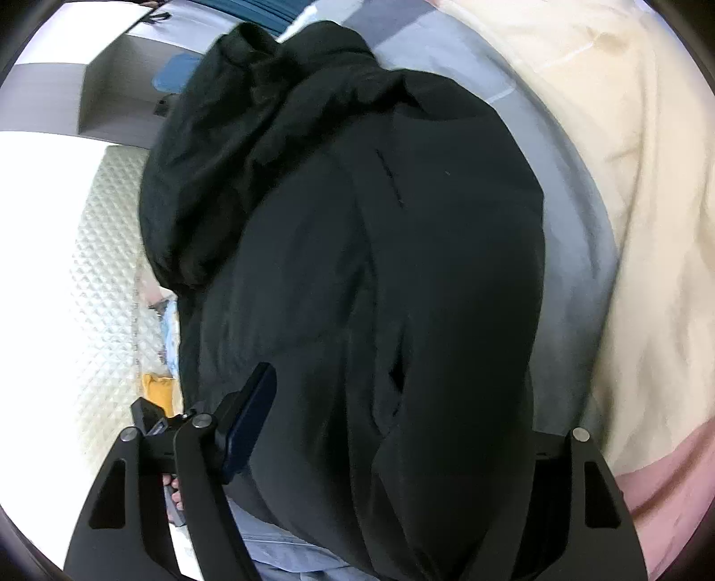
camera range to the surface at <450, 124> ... 0.12 meters
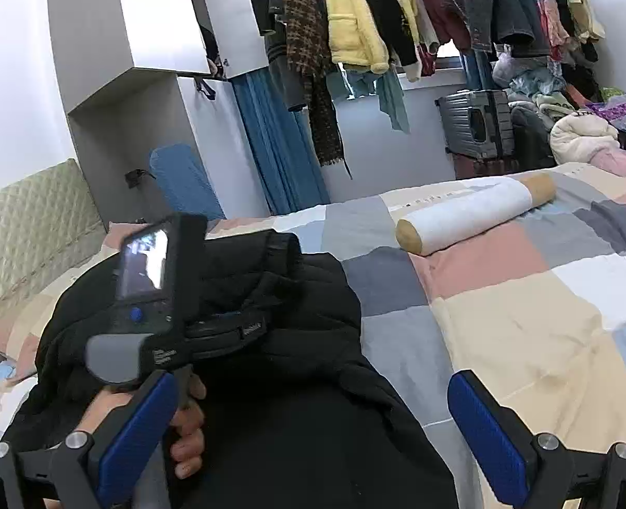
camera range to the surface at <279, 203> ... 2.34 meters
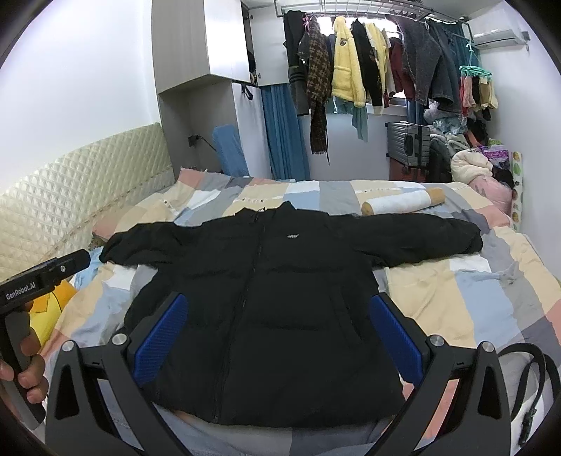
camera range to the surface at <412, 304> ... 0.39 meters
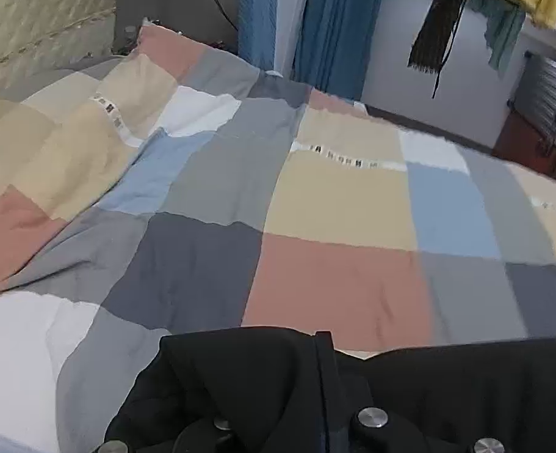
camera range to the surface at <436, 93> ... 2.13 meters
